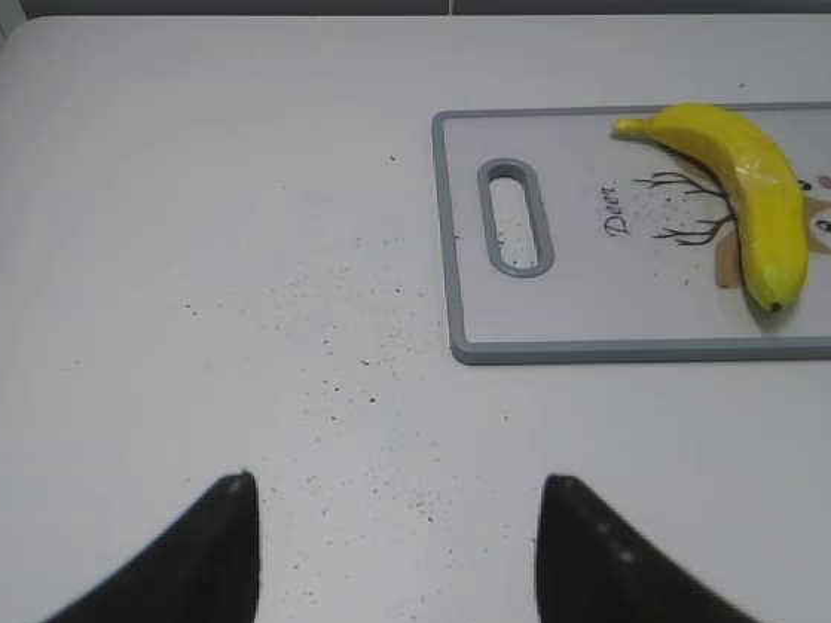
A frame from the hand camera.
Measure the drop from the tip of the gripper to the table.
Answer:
about 216 mm
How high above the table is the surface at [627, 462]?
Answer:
about 0 mm
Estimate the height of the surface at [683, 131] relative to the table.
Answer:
about 28 mm
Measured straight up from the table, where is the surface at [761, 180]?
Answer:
about 38 mm
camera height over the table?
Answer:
about 330 mm
